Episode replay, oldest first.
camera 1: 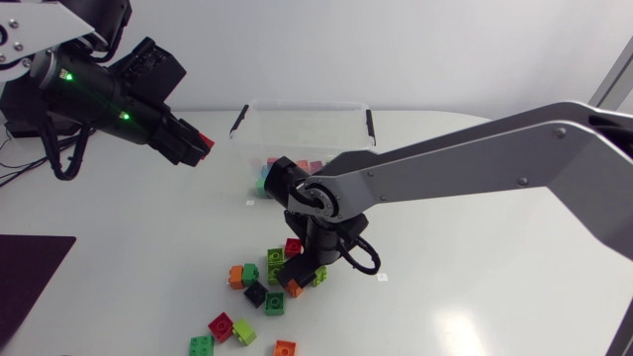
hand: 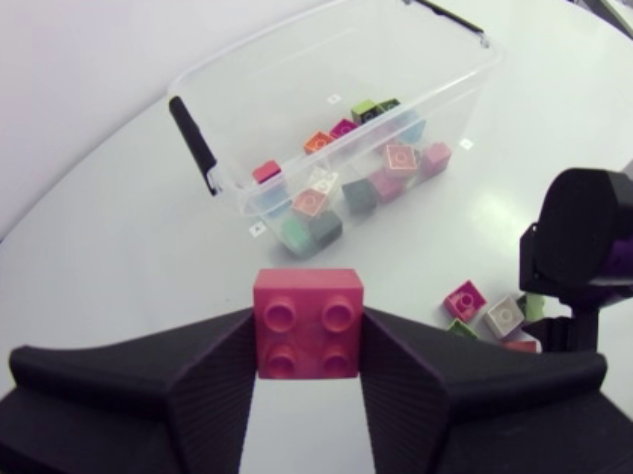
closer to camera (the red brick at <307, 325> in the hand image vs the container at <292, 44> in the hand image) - the red brick
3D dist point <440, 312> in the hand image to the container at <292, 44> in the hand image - 12.7 inches
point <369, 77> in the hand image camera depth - 16.0 inches
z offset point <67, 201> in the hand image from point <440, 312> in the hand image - 6.5 inches
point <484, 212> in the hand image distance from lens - 14.6 inches
